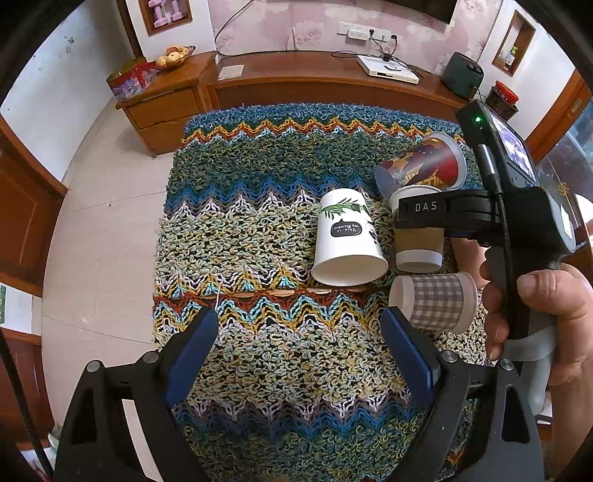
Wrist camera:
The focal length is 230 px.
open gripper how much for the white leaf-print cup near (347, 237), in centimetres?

I'd put it at 5.8 centimetres.

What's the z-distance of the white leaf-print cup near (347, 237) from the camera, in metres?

About 0.193 metres.

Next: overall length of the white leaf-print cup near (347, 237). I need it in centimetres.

About 10.1 centimetres.

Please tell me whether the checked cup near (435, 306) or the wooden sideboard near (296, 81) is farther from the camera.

The wooden sideboard, I'd say.

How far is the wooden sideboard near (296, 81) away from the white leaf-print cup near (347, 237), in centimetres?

It's about 109.0 centimetres.

